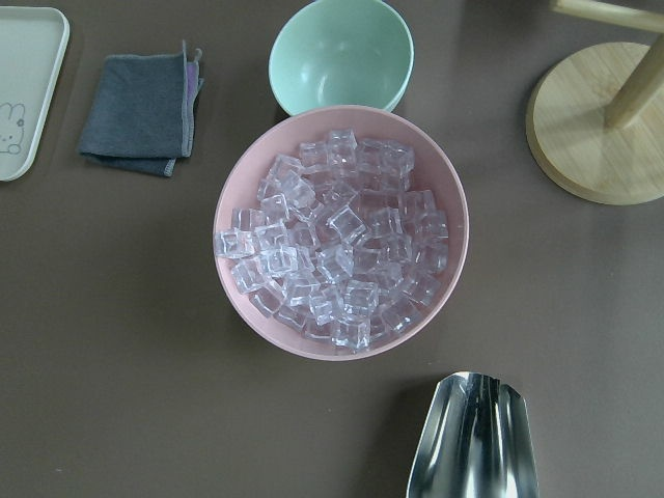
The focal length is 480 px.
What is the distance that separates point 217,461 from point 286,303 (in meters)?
0.18

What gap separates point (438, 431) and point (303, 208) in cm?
21.4

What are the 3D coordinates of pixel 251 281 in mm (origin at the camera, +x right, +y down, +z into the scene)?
(-66, 28, 386)

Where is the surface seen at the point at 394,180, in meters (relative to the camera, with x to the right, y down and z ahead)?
(0.053, -0.058, 0.412)

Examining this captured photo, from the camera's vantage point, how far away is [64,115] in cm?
56.2

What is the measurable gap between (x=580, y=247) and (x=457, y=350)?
0.14m

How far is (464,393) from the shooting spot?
0.40 meters

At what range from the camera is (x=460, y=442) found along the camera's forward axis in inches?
15.08

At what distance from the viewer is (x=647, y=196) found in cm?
40.9

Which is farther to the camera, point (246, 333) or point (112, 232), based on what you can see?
point (112, 232)

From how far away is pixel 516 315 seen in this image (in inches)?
16.40

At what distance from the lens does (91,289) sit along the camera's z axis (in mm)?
509

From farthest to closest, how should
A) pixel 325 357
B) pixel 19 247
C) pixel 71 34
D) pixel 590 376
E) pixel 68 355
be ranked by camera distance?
1. pixel 71 34
2. pixel 19 247
3. pixel 68 355
4. pixel 590 376
5. pixel 325 357

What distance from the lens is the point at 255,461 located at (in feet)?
1.44

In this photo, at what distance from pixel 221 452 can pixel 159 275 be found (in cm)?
18.6

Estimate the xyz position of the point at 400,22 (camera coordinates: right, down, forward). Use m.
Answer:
(0.061, -0.203, 0.432)

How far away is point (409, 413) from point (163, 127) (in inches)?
15.18

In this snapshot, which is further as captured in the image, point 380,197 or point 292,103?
point 292,103

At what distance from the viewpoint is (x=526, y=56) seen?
1.518ft

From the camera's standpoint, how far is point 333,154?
0.42m

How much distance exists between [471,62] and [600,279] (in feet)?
0.78

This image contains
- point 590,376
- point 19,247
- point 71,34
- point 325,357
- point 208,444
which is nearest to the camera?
point 325,357

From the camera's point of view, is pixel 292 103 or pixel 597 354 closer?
pixel 597 354
